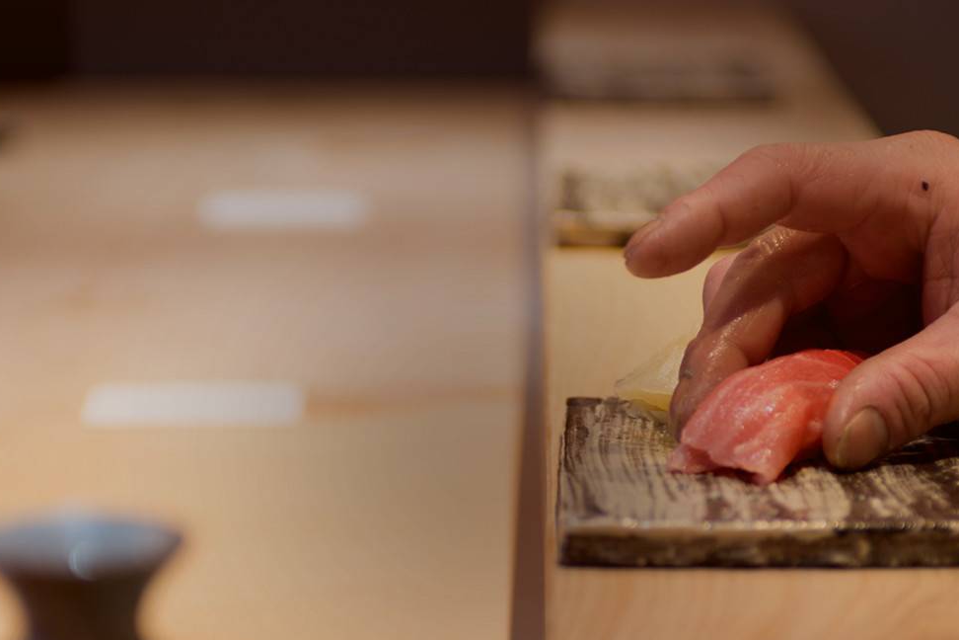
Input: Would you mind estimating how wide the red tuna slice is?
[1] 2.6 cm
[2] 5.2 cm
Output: 1
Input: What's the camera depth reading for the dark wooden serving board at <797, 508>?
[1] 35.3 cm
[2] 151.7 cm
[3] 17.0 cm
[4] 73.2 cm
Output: 1
